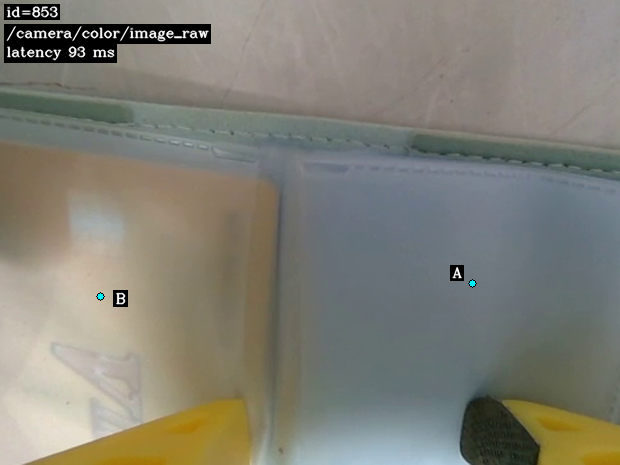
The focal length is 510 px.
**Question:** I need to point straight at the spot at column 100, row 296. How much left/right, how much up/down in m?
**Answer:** Left by 0.048 m and up by 0.024 m

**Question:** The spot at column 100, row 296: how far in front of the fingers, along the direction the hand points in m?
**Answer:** 0.006 m

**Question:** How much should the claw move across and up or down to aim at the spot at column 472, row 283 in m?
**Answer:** Right by 0.016 m and up by 0.030 m

